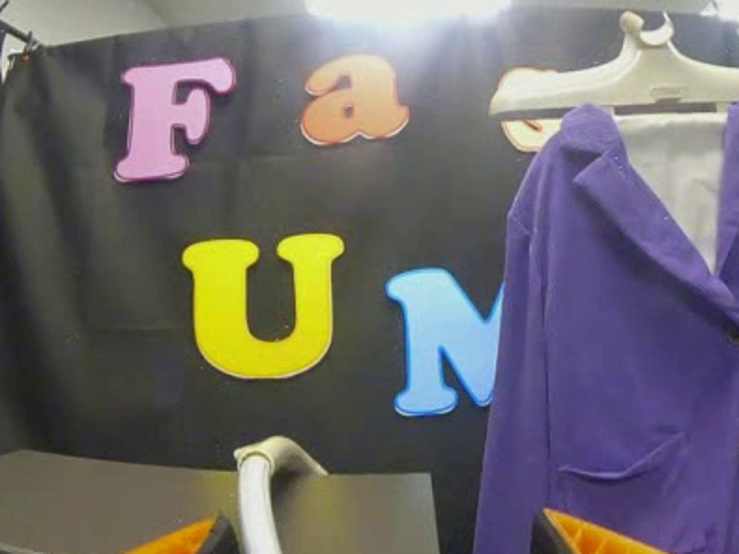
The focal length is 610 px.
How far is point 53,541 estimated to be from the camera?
0.389 meters

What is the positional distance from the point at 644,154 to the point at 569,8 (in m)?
0.944

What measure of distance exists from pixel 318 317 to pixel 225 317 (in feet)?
0.591

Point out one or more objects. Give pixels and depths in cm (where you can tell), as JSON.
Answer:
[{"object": "grey cabinet", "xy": [360, 534], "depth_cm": 43.8}, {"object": "pale hanger", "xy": [648, 79]}, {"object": "purple jacket", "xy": [681, 369], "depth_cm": 51.3}, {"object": "white shirt", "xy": [685, 178], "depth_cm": 56.0}]

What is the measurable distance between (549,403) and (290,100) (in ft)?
3.202

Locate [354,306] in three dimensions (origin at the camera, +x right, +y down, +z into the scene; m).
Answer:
(-0.028, 0.063, 1.149)

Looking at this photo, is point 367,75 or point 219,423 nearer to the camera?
point 219,423

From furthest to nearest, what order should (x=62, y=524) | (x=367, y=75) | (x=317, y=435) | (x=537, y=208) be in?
(x=367, y=75) > (x=317, y=435) > (x=537, y=208) > (x=62, y=524)

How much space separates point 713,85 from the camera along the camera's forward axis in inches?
23.22

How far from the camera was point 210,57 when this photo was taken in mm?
1271

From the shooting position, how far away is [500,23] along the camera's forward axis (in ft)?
4.167

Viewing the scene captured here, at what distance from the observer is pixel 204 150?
122.2 cm

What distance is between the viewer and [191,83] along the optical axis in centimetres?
125.1

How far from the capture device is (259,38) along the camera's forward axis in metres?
1.286

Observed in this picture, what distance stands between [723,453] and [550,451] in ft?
0.544

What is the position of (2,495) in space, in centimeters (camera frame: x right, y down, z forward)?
(-35.7, 24.5, 48.5)

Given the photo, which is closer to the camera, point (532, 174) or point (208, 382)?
point (532, 174)

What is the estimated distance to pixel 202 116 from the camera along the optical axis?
123.2 cm
